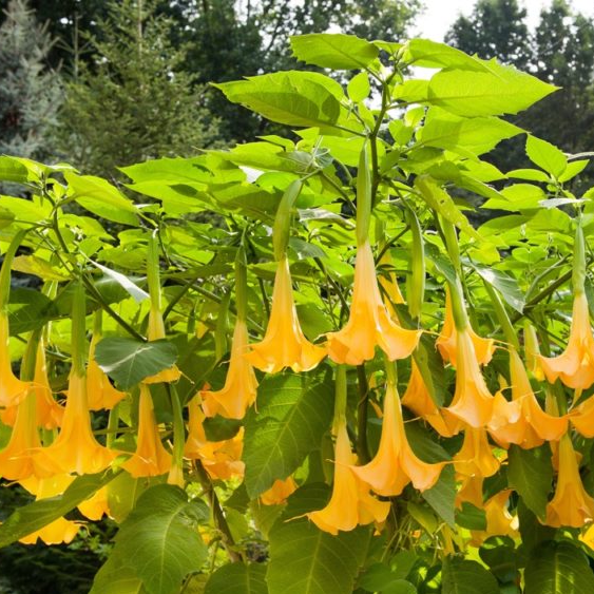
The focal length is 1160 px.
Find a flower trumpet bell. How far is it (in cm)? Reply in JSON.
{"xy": [369, 322], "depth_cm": 130.1}
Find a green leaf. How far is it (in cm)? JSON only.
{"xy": [38, 515], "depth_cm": 154.7}
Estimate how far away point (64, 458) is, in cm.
146.4
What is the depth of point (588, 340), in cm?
142.2
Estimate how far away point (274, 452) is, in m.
1.44
